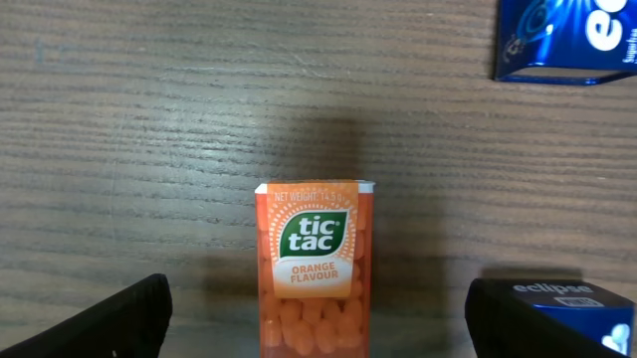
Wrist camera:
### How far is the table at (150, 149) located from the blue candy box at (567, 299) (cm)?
~14.8 cm

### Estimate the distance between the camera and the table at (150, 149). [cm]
~11.3 cm

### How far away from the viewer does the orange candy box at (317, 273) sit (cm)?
~10.2 cm

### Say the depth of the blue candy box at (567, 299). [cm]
~10.4 cm

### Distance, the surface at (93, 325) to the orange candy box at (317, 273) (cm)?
~5.9 cm

